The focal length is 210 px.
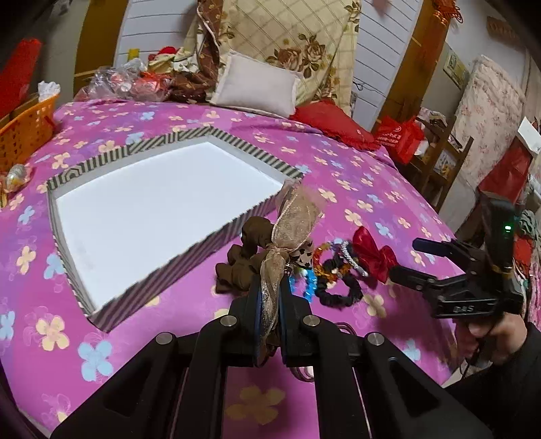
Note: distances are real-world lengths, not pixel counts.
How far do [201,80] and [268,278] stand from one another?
38.70 inches

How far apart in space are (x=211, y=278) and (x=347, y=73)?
121.5cm

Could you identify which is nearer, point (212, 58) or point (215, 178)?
point (215, 178)

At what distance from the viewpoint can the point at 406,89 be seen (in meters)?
1.018

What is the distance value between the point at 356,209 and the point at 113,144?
49.0cm

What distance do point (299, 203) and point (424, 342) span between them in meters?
0.260

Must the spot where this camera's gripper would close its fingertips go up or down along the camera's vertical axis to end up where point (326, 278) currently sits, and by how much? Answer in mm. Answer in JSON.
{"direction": "down", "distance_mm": 22}

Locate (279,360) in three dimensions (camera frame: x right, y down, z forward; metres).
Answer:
(0.007, 0.113, 0.150)

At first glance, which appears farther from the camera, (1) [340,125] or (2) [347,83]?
(2) [347,83]

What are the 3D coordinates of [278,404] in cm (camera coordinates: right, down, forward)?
(0.6, 14.0, 12.0)

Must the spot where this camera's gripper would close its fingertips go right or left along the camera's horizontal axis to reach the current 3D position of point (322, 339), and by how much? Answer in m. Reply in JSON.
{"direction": "right", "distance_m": 0.018}

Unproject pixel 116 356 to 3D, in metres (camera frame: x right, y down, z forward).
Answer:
(-0.122, 0.103, 0.106)

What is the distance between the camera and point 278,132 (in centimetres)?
58.8

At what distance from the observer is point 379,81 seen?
1013 millimetres

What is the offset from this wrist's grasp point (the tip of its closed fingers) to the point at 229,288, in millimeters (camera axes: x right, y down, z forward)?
(-39, 24, 57)

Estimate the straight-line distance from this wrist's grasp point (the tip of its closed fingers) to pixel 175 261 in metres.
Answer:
0.080

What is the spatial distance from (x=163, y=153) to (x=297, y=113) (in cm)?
78.3

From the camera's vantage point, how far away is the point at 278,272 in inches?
4.24

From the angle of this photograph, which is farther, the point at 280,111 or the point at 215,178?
the point at 280,111

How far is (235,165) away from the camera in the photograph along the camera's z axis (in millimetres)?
359

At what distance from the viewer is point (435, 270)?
0.317m

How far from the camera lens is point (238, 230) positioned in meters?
0.231

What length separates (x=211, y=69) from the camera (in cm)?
76.2

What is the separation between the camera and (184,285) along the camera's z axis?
17.7cm

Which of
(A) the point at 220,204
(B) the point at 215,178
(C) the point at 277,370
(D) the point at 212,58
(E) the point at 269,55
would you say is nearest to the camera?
(C) the point at 277,370

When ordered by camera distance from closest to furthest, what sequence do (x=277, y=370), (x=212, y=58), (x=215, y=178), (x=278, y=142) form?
1. (x=277, y=370)
2. (x=215, y=178)
3. (x=278, y=142)
4. (x=212, y=58)

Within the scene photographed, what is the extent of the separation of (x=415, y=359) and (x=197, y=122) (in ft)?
2.171
